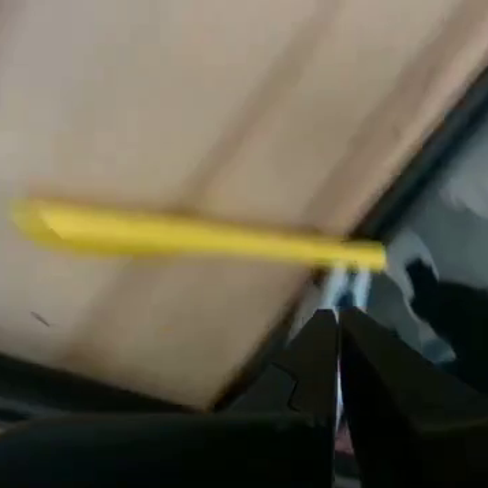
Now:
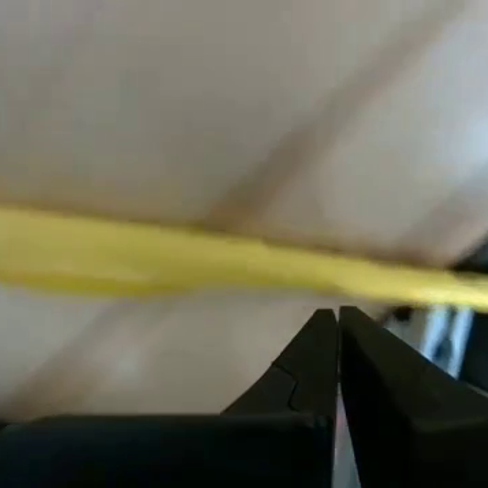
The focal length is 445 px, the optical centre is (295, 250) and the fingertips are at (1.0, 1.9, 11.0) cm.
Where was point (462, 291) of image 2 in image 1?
[360, 258]
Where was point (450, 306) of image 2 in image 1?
[350, 269]
